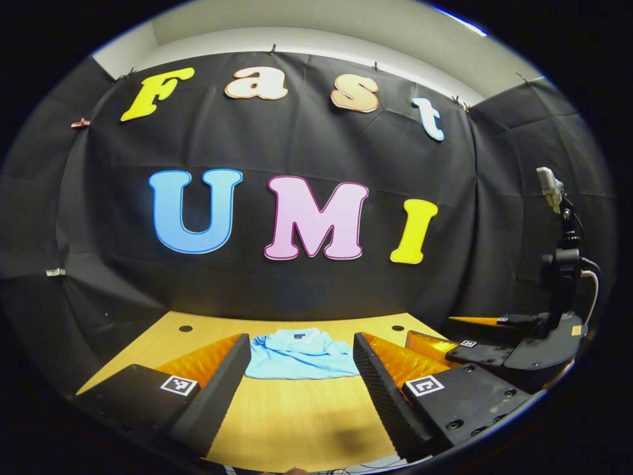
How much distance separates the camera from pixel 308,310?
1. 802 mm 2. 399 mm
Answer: 1.
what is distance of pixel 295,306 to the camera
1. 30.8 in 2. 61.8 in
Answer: 1.
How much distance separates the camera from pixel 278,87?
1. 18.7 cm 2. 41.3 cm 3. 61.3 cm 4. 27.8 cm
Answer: 3.
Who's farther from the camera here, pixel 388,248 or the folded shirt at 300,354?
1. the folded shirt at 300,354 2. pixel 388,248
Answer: 2.
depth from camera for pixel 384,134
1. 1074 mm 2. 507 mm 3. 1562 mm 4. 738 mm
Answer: 4.
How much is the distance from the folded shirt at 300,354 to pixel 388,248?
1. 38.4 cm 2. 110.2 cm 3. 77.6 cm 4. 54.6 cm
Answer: 4.
